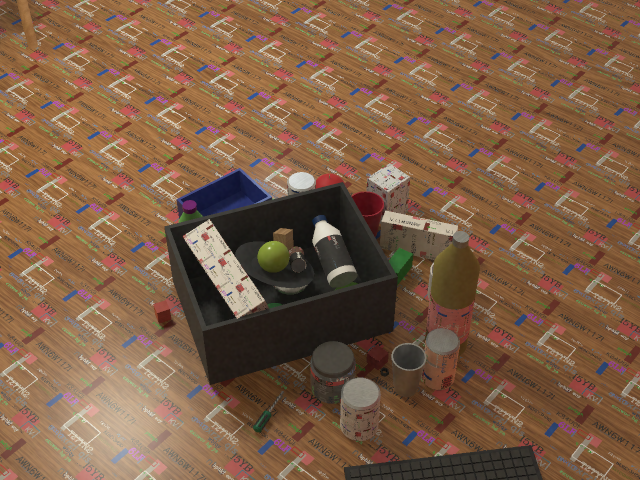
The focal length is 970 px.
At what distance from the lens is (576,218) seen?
7.498ft

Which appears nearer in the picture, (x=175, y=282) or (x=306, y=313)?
(x=306, y=313)

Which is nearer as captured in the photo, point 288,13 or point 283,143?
point 283,143

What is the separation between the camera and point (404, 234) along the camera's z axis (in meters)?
2.162

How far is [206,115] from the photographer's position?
256.0cm

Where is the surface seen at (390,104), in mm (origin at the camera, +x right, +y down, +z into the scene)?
(188, -362, 2593)

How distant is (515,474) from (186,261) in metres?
0.819

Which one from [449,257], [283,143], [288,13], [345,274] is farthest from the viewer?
[288,13]

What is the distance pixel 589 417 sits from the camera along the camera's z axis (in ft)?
6.211

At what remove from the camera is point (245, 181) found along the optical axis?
2303mm

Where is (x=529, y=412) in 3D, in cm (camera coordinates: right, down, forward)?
(41.0, 33.8, 190.1)

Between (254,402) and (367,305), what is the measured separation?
0.296m

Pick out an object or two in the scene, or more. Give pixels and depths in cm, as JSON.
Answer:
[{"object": "can", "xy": [360, 409], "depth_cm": 177.8}, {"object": "bottle", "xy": [454, 289], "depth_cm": 184.4}]

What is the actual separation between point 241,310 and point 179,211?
48.0 centimetres

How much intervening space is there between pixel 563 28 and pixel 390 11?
1.677ft

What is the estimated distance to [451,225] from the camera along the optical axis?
2146mm

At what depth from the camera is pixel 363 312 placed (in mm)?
1964

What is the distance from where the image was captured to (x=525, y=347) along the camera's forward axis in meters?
2.015
